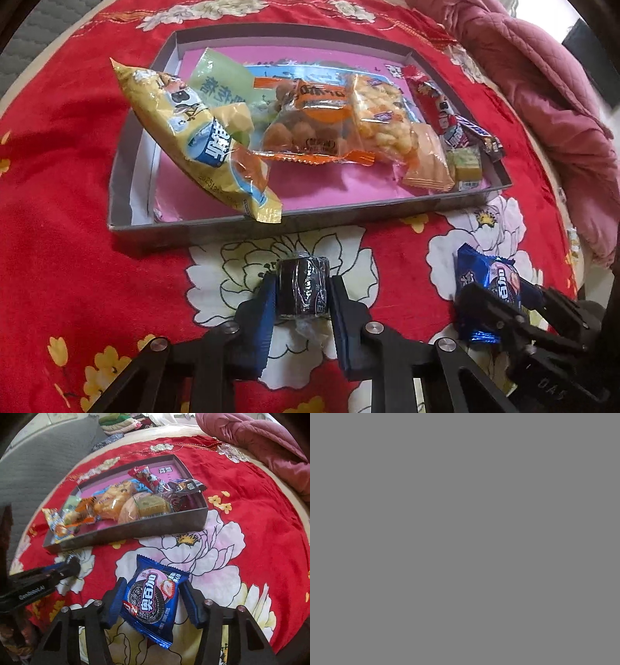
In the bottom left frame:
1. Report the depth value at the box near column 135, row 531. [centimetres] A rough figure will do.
The z-distance from the camera to the box near column 135, row 531 is 15 cm.
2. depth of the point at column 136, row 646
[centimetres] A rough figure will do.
The distance from the camera to the point at column 136, row 646 is 9 cm.
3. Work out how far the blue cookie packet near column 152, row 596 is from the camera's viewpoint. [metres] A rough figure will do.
The camera is separated from the blue cookie packet near column 152, row 596 by 0.10 m.
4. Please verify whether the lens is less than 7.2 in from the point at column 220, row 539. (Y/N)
Y
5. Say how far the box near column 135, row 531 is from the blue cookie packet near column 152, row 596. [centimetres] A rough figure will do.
The vector from the box near column 135, row 531 to the blue cookie packet near column 152, row 596 has a length of 8 cm.
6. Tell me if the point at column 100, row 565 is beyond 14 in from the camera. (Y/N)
N
